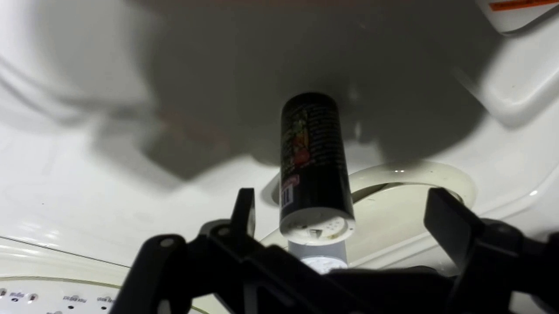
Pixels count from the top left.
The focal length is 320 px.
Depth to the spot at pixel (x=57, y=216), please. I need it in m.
0.337 m

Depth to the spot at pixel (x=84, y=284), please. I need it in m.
0.402 m

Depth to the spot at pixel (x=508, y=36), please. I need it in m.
0.193 m

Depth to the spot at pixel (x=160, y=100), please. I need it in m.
0.226 m

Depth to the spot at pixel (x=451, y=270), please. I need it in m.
0.454 m

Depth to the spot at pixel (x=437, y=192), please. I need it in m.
0.149 m

